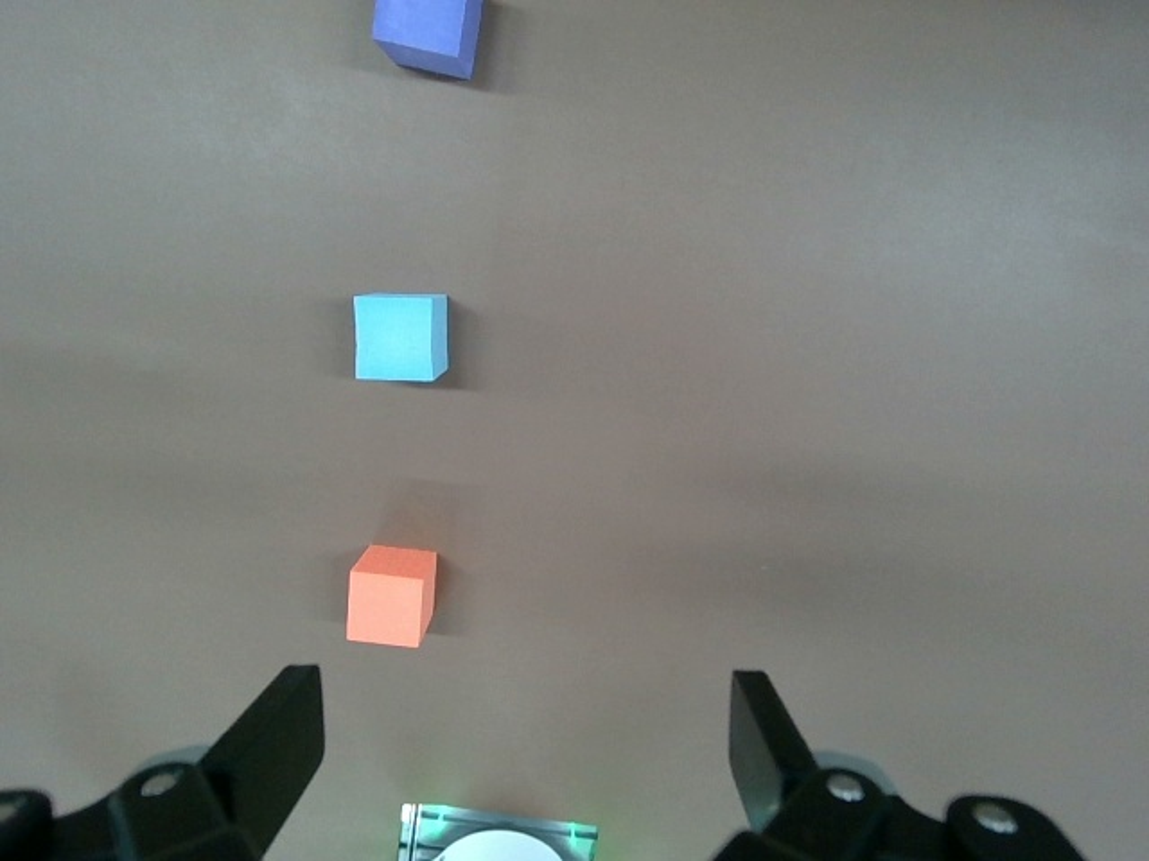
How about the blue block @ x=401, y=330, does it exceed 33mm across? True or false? True.
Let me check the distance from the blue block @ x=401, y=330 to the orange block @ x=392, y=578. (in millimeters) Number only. 203
